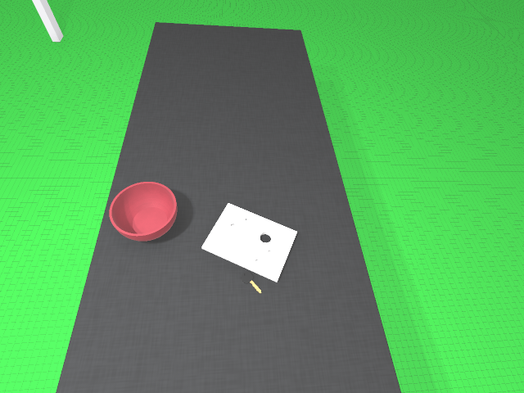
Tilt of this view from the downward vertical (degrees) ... 35
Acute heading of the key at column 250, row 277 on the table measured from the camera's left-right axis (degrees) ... 47
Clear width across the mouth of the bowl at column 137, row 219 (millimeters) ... 115
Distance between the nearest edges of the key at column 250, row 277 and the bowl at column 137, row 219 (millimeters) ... 167
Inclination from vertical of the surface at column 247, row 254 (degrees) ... 90
